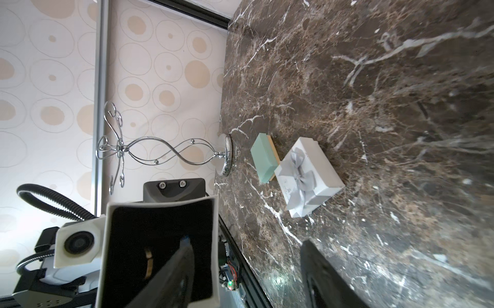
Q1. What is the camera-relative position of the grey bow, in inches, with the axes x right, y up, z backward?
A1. [2.8, -1.8, -8.4]

